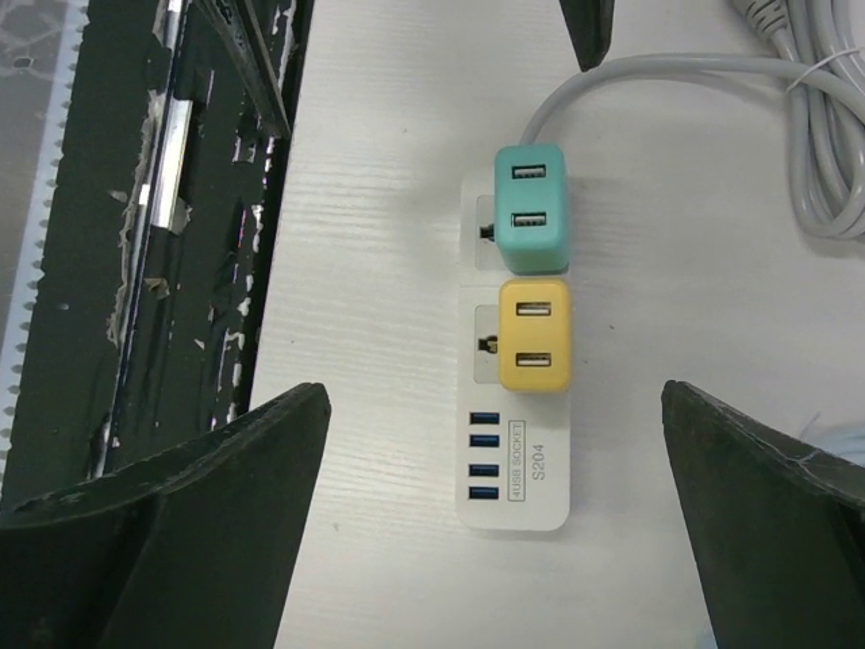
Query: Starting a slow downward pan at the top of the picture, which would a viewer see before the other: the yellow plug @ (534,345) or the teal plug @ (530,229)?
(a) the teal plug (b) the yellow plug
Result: a
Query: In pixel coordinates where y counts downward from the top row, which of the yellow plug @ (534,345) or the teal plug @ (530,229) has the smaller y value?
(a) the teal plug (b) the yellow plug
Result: a
